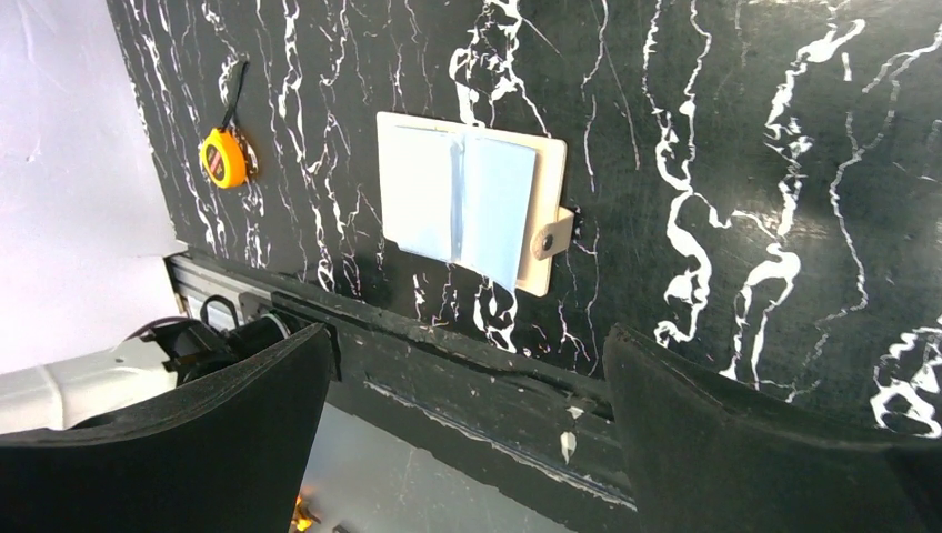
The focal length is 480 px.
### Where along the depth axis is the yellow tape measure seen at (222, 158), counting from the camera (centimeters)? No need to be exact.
51 centimeters.

